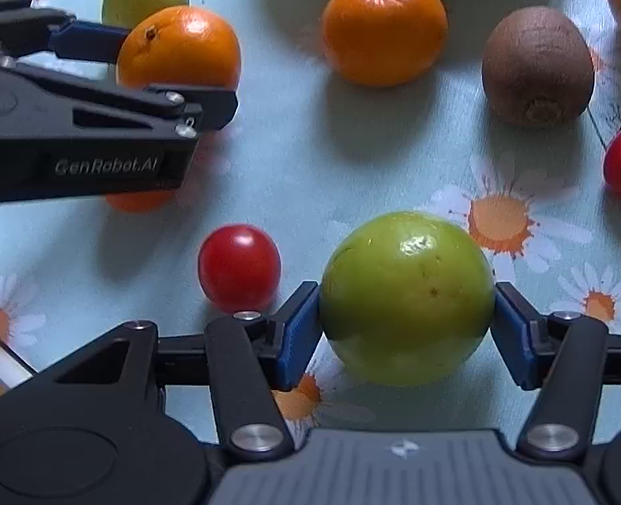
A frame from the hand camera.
Range to the spot at (432,346)?
a) 248 mm b) 117 mm c) 528 mm
Answer: b
From the camera, how far is the spot at (98,226)?
a) 477 mm b) 227 mm
Answer: b
From where this photo was taken, how far away is the spot at (371,263)?
a) 34 mm b) 119 mm c) 222 mm d) 64 mm
Answer: b
Given 340 mm, is the spot at (33,37) nearer the camera than that?
a) No b) Yes
Answer: b
Distance of the spot at (586,278) from the lens?
a) 168 mm b) 275 mm
Answer: a
Estimate the distance from the camera to the spot at (21,338).
a) 209 mm b) 60 mm c) 390 mm d) 112 mm
Answer: a
